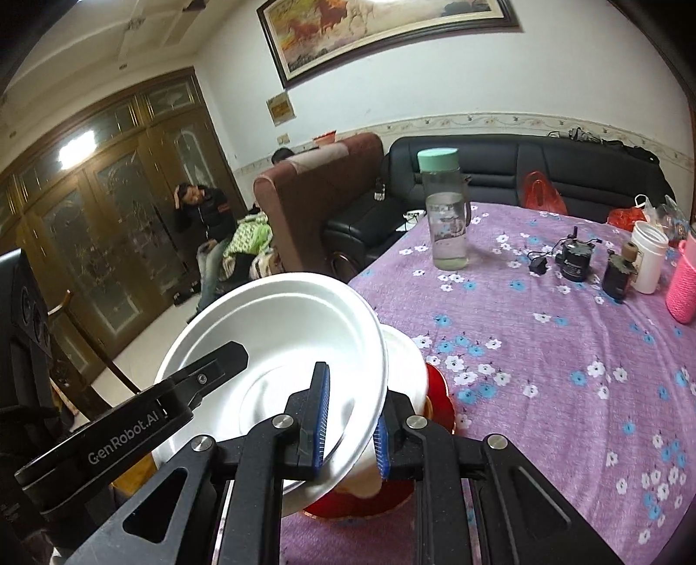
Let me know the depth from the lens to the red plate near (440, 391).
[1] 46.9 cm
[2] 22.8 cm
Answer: 2
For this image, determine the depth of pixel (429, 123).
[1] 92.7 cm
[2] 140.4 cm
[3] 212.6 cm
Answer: 2
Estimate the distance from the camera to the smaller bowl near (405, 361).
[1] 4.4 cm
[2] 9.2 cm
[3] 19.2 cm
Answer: 3
